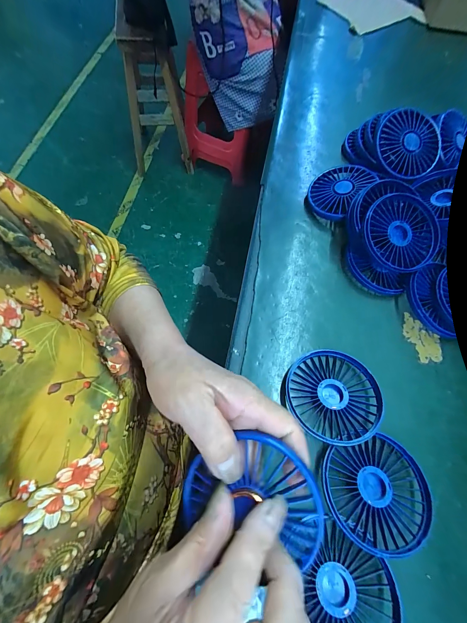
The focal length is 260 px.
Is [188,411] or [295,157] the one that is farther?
[295,157]

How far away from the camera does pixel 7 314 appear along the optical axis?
0.142m

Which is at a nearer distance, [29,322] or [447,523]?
[29,322]

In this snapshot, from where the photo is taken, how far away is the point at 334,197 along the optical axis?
0.341 m

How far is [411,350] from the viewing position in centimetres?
28.7

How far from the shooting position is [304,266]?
0.323 meters

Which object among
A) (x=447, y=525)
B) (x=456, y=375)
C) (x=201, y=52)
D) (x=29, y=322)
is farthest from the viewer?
(x=201, y=52)

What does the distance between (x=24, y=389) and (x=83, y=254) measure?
0.395 ft

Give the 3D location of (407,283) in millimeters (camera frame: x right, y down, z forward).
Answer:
(200, -33, 301)

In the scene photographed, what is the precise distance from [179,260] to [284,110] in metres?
0.769

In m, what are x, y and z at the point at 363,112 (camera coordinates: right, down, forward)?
(0.229, -0.349, 0.458)

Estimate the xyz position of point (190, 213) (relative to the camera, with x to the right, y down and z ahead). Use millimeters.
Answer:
(-203, -458, 1225)

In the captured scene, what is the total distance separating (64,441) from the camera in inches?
6.93

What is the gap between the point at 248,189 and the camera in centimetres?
124.4

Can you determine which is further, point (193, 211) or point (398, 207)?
point (193, 211)

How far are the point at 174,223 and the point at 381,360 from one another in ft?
3.622

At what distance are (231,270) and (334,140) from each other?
0.737 m

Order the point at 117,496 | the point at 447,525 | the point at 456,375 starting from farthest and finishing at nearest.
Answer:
the point at 456,375 > the point at 447,525 > the point at 117,496

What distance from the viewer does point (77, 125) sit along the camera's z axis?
4.210 feet

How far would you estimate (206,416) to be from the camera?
0.151 meters

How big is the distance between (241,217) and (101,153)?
0.724m

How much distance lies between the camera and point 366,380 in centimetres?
26.1

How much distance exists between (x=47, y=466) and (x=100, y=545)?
0.248 feet
